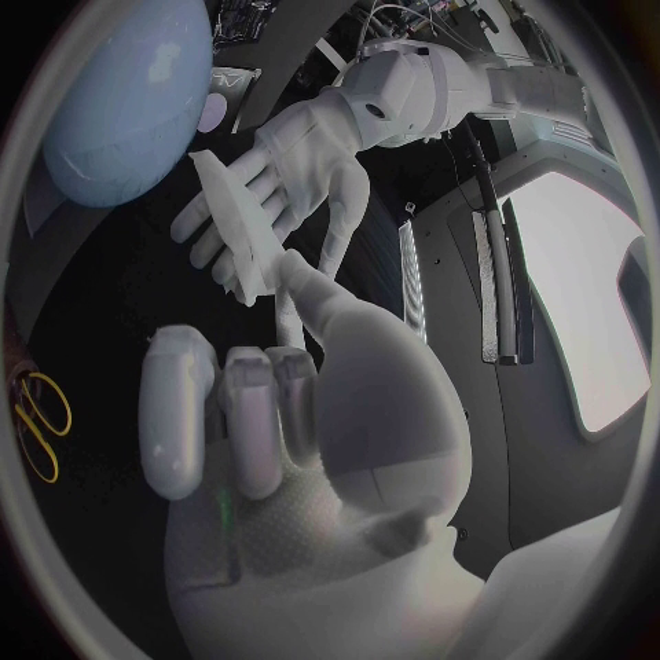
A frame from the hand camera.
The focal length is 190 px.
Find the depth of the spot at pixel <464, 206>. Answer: Approx. 5.5 ft.
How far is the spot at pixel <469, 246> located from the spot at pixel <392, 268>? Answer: Approx. 2.8 ft.
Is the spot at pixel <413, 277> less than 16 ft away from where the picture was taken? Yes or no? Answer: Yes.
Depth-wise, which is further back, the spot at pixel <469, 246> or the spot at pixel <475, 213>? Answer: The spot at pixel <469, 246>.
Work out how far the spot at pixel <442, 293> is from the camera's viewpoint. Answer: Approx. 5.1 ft.
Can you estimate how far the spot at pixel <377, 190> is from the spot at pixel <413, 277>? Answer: Approx. 4.1 ft.
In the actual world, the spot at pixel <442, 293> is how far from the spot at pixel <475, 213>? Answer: Approx. 4.4 ft.
